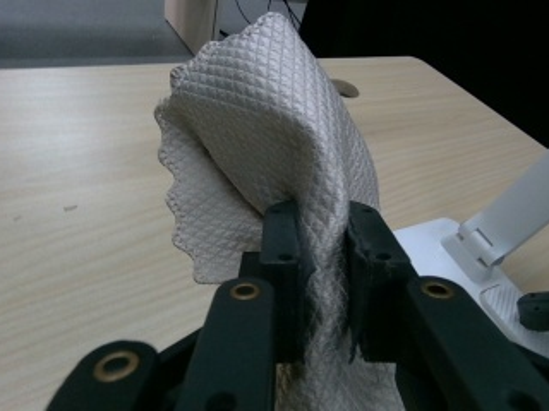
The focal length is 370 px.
[INFO] the spot at (265,264) depth estimate: 7cm
[INFO] the spot at (19,23) / the spot at (156,77) distance: 170cm
[INFO] viewer distance to the spot at (398,101): 53cm
[INFO] the spot at (19,23) z-depth: 166cm
[INFO] the spot at (156,77) depth (from camera): 43cm
